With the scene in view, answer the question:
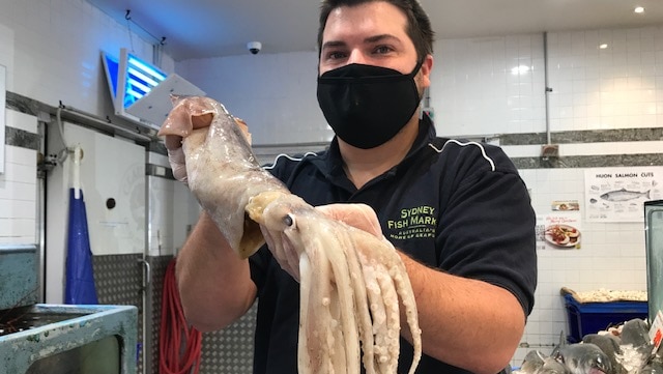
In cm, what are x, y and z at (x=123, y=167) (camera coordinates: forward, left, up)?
(451, 180, 17)

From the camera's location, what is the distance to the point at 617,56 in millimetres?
5055

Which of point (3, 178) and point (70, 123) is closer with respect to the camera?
point (3, 178)

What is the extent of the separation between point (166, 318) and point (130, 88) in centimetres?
219

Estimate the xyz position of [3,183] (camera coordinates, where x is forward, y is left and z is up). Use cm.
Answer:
(324, 205, 2)

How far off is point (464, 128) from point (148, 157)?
3117 mm

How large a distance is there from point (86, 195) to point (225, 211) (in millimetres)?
3582

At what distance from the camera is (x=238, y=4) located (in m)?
4.37

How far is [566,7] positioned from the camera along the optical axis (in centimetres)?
453

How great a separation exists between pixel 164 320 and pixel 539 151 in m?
3.99

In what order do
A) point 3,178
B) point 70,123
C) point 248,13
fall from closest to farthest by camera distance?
1. point 3,178
2. point 70,123
3. point 248,13

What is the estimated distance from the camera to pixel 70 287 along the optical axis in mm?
3633

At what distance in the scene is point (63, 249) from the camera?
373 cm

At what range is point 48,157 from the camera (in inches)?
145

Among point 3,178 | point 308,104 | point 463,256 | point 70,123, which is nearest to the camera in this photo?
point 463,256

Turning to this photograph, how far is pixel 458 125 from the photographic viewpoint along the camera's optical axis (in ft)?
17.2

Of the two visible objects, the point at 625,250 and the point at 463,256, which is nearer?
the point at 463,256

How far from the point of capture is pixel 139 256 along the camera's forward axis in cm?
472

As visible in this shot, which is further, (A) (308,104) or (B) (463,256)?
(A) (308,104)

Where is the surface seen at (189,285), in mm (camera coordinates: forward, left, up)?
(1196, 328, -227)

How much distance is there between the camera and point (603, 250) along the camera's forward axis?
4961 millimetres

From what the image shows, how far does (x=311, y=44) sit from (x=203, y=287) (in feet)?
14.6

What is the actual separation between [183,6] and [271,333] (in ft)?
12.3
